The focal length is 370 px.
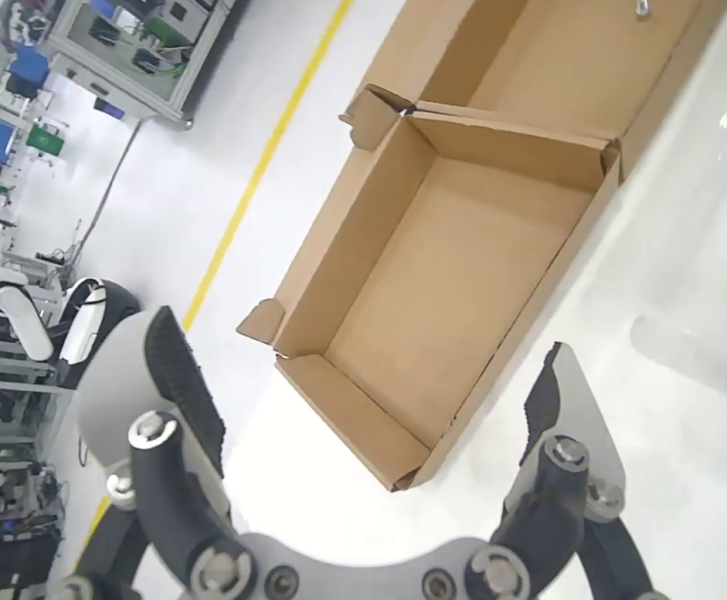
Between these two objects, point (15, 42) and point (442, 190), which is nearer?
point (442, 190)

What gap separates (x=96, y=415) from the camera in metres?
0.081

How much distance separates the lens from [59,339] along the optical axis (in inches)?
89.18

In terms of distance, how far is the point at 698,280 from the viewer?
0.270 m

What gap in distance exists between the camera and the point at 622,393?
278 millimetres

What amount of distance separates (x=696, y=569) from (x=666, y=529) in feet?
0.098

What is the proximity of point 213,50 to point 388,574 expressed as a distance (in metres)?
3.464

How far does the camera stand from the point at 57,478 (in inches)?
104.76

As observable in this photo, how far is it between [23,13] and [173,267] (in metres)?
2.505

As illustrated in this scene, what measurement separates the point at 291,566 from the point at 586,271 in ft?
1.106

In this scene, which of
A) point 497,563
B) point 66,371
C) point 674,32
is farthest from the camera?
point 66,371

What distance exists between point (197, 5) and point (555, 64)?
296.6cm

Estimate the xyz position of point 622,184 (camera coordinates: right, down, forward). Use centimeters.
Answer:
(21.9, -9.8, 31.4)

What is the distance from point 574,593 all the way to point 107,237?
385.1 centimetres

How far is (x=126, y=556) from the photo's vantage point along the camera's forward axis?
7.1 centimetres

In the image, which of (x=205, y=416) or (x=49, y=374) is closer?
(x=205, y=416)

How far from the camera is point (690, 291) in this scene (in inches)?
10.68

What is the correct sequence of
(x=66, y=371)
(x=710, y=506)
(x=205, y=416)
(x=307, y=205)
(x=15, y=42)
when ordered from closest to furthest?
(x=205, y=416), (x=710, y=506), (x=307, y=205), (x=66, y=371), (x=15, y=42)

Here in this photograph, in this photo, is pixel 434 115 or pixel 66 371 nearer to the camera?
pixel 434 115

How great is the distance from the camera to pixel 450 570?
0.058 meters

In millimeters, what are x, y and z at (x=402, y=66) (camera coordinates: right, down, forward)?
(61, -363, 593)

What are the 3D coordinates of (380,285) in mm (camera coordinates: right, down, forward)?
(21, -17, 452)

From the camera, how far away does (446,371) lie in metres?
0.370
